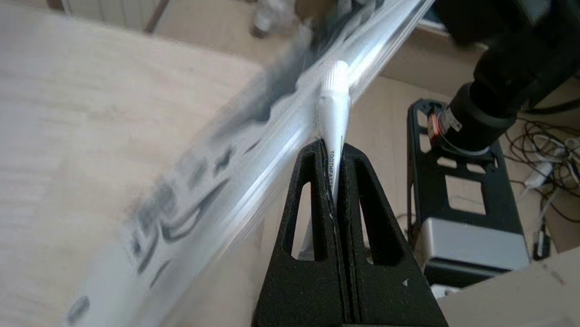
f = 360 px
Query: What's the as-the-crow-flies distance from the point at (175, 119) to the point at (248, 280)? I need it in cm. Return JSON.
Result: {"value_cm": 12.4}
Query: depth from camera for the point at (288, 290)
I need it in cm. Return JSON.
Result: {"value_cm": 7.4}
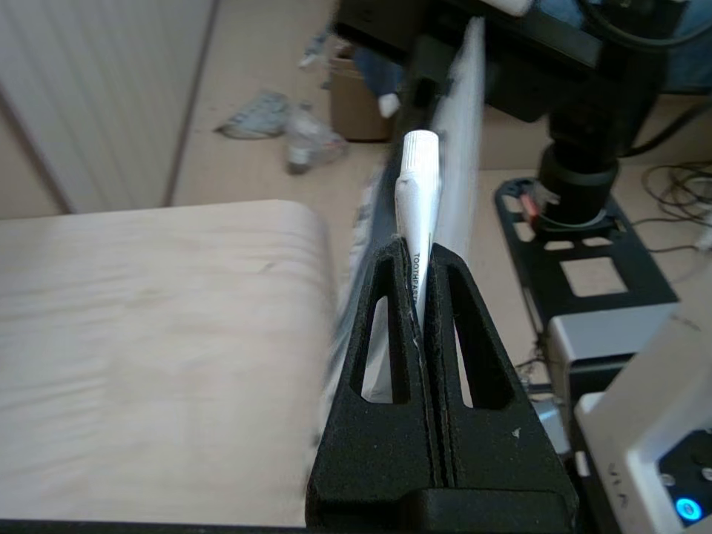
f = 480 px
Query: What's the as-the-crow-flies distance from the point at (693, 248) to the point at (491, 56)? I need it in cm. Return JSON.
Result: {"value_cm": 149.1}
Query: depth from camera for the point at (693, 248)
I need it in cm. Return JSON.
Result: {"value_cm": 137.4}
